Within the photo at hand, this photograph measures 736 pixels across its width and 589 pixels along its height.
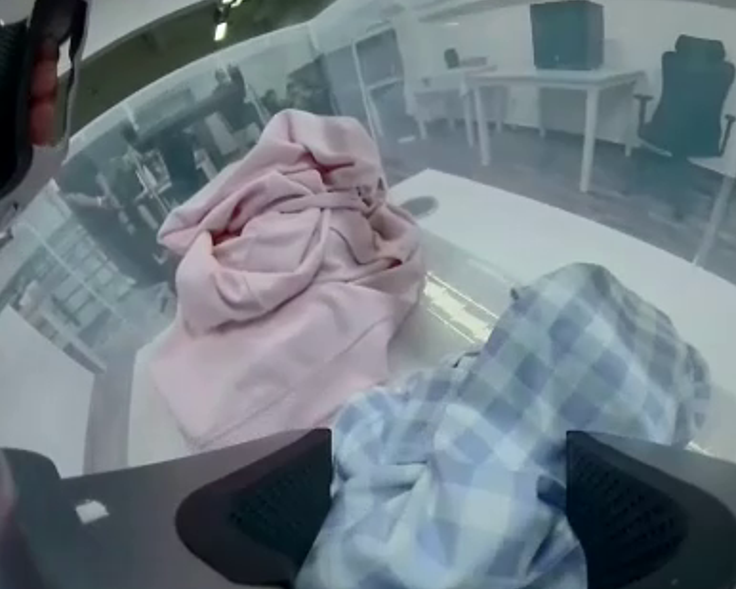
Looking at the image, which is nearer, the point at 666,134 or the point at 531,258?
the point at 531,258

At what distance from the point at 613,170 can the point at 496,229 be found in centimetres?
217.6

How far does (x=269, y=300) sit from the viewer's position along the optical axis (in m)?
0.258

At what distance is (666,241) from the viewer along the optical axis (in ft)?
3.165

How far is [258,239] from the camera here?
0.899 ft

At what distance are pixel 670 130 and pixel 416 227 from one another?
7.439 feet

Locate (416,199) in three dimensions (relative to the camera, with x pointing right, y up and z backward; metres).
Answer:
(0.072, 0.151, -0.437)

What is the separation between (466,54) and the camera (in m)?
2.421

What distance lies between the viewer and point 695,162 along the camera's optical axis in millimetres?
1032

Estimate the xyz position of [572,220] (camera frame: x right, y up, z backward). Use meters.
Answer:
(0.241, 0.092, -0.281)

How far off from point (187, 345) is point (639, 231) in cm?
183.8

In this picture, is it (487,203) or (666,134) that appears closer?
(487,203)

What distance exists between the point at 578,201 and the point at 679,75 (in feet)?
3.808

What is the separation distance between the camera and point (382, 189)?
34.8 cm

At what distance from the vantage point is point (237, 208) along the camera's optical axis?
29.1 cm

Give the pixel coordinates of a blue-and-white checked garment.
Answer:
(595, 365)

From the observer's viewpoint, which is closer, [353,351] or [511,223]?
[353,351]

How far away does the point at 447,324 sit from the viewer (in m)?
0.255
